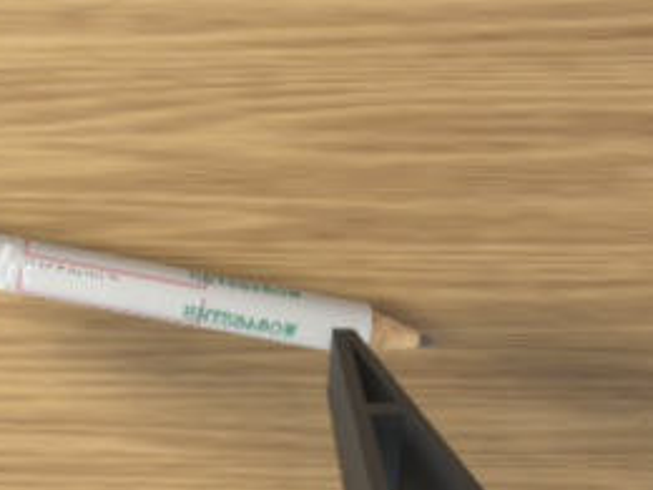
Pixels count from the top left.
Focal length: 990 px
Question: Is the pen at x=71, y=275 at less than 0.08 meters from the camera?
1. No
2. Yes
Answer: 1

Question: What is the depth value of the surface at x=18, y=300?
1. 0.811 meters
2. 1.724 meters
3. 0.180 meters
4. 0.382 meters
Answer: 3

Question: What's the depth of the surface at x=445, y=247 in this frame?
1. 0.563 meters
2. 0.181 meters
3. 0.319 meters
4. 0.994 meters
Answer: 2

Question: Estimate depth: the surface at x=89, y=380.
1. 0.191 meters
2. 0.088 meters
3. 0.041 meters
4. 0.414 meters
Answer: 1

